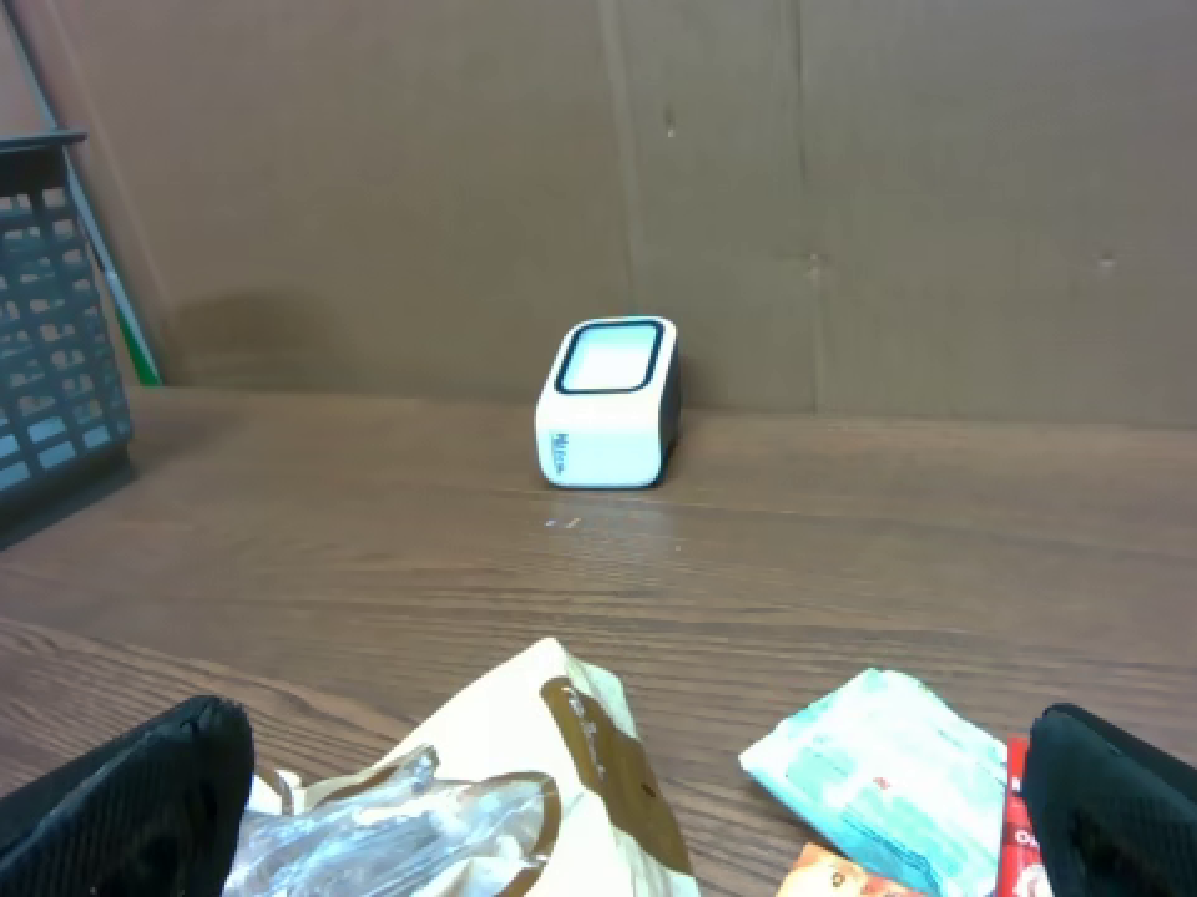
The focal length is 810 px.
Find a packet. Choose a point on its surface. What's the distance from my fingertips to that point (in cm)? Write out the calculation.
Where the fingertips would meet: pixel (639, 741), depth ~ 9.5 cm
Packet: pixel (879, 763), depth ~ 29.0 cm
Forward = object depth - fingertip depth = 29.0 - 9.5 = 19.5 cm
Right of the fingertips ~ 8.6 cm
Down from the fingertips ~ 8.0 cm
Distance = sqrt(forward**2 + right**2 + down**2) = sqrt(19.5**2 + 8.6**2 + 8.0**2) = 22.8 cm
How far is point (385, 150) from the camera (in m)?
0.724
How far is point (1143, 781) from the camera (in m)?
0.073
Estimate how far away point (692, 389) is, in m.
0.695
